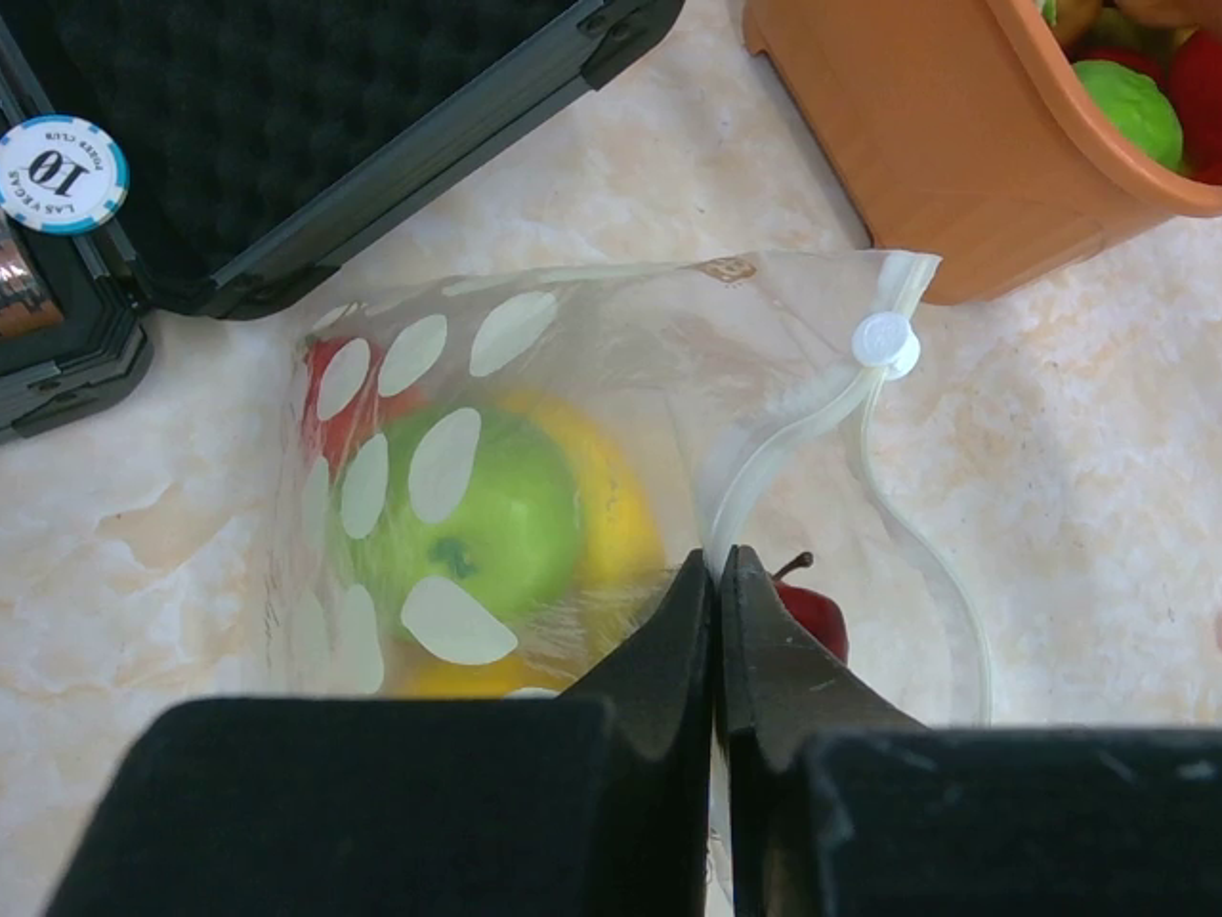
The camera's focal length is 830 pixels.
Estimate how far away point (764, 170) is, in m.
0.450
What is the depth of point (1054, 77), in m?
0.300
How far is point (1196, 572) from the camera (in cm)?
50.7
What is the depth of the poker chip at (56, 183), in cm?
28.1
